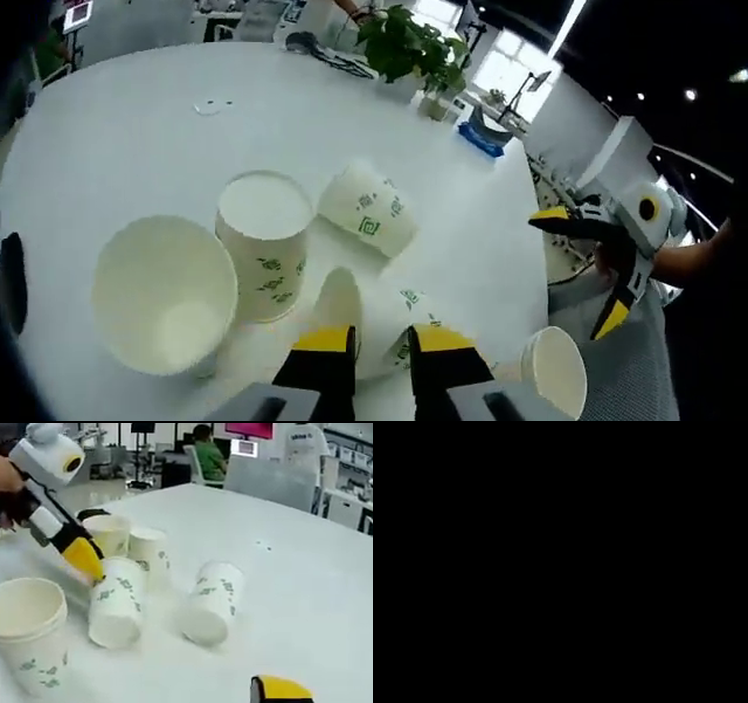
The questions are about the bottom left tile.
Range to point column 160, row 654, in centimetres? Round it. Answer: ~26 centimetres.
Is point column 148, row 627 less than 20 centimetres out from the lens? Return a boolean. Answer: False
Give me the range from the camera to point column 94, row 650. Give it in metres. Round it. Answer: ~0.24 metres.
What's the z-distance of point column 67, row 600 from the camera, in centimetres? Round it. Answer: ~31 centimetres.
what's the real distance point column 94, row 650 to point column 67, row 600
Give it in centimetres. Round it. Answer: ~10 centimetres.
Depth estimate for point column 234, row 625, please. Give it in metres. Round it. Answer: ~0.32 metres.
